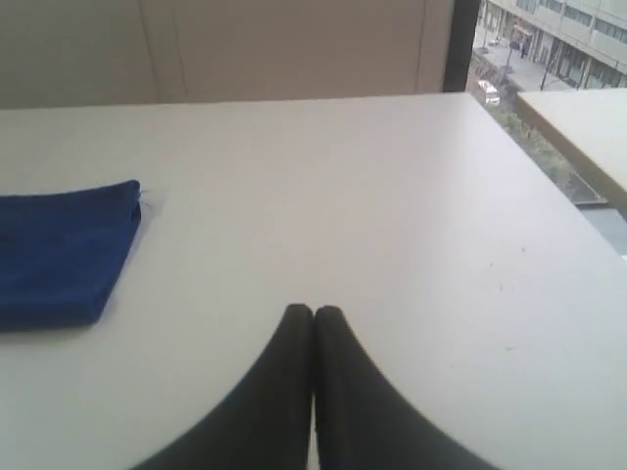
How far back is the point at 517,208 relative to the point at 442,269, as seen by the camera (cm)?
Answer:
Approximately 7.3 cm.
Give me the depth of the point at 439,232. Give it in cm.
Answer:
Looks like 43.1 cm.
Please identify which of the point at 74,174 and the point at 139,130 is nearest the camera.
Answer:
The point at 74,174 is closer.
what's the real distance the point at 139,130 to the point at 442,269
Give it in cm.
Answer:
About 44.2 cm apart.
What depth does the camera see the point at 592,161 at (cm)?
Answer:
I'd say 57.1 cm.
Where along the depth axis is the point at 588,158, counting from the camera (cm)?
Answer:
It's 57.9 cm away.
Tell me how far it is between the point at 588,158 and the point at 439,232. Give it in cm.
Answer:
Straight line: 27.3 cm.
